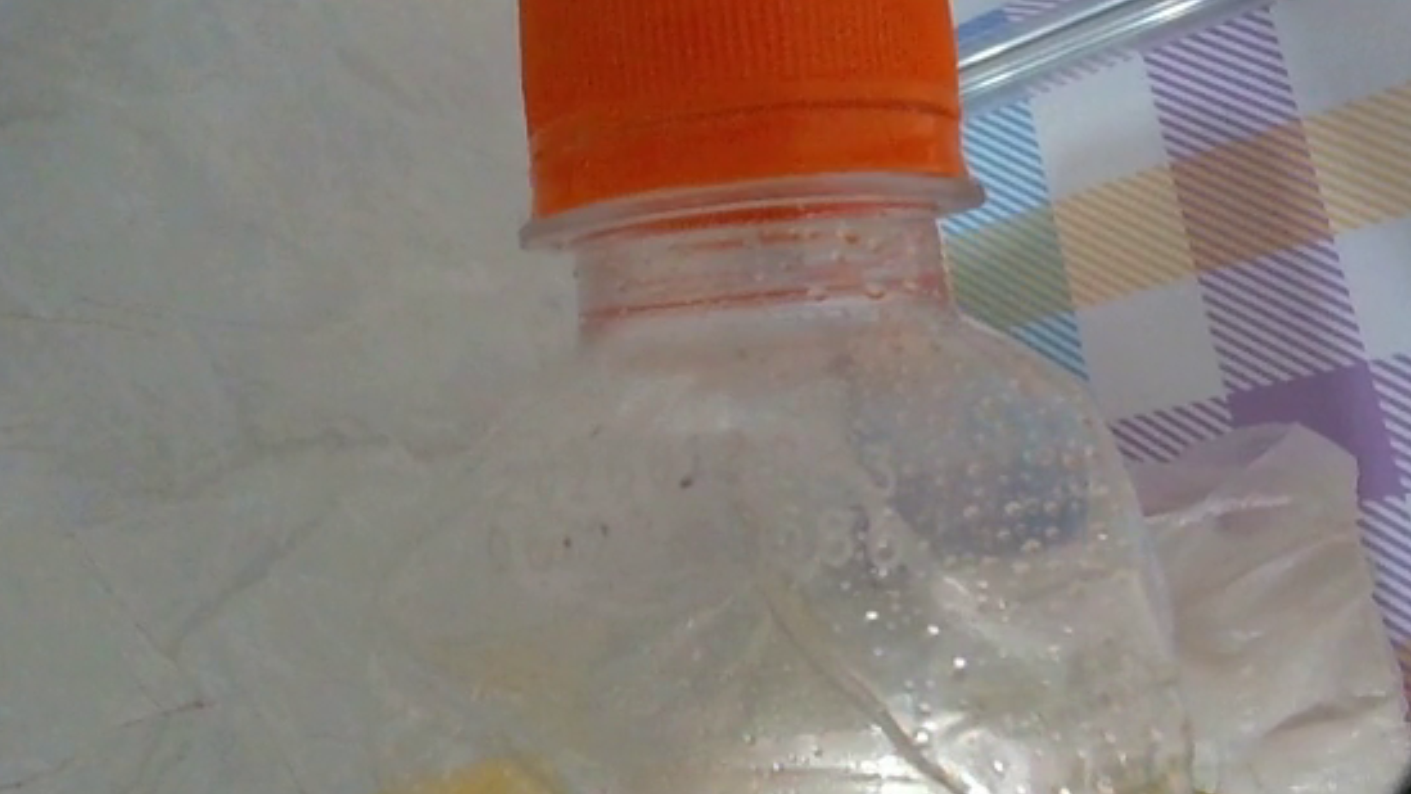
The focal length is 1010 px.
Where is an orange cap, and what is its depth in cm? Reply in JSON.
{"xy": [744, 34], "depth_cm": 6.4}
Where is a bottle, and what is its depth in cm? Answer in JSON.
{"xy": [795, 582], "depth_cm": 5.9}
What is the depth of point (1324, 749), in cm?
37.4
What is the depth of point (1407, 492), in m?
0.62
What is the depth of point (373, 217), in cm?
38.3
